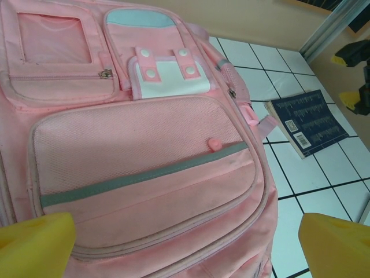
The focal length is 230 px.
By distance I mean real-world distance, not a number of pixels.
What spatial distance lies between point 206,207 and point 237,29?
0.53 m

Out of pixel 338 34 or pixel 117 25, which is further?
pixel 338 34

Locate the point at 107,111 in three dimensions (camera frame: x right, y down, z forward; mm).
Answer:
(-83, -31, 246)

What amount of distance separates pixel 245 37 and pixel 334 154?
373mm

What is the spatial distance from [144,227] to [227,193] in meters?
0.09

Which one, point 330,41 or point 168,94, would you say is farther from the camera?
point 330,41

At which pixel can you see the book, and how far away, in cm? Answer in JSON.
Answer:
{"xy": [309, 121], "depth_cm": 48.9}

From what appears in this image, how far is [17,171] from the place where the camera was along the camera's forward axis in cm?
18.9

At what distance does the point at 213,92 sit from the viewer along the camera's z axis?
33.3 cm

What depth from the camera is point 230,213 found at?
0.23 m

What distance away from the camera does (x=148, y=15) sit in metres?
0.36

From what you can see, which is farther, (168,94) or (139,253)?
(168,94)

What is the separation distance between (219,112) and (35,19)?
0.25 meters

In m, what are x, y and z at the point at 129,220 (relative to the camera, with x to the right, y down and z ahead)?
(-0.047, 0.069, 0.195)

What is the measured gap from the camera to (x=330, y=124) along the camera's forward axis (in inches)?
20.28

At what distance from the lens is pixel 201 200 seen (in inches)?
8.86

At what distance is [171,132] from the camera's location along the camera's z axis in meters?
0.27

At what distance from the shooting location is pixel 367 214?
1.317 ft
